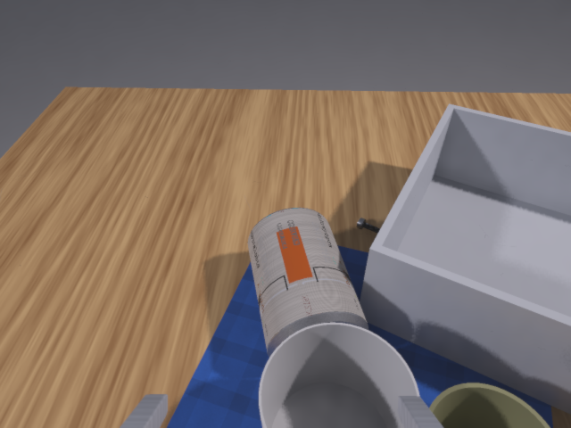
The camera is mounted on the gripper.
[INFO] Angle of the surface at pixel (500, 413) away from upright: 6 deg
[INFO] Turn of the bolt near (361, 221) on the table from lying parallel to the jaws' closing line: 34 deg
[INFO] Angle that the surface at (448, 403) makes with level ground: 85 deg
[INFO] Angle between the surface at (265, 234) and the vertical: 52 deg
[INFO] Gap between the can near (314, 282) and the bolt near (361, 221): 0.05 m
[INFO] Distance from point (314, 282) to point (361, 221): 0.15 m
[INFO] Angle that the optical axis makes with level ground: 45 deg
